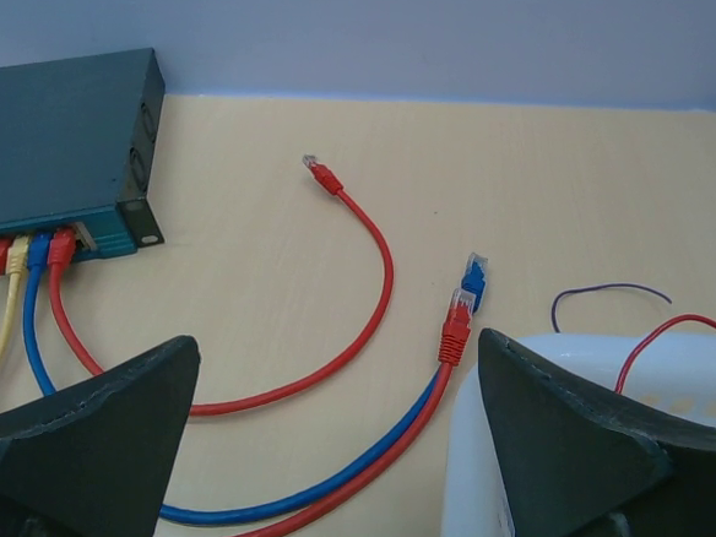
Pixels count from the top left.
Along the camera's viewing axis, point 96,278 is fourteen inches out.
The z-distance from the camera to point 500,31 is seventeen inches.
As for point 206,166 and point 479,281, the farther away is point 206,166.
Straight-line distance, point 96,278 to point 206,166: six inches.
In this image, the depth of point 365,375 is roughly eleven inches.
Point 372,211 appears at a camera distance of fifteen inches.
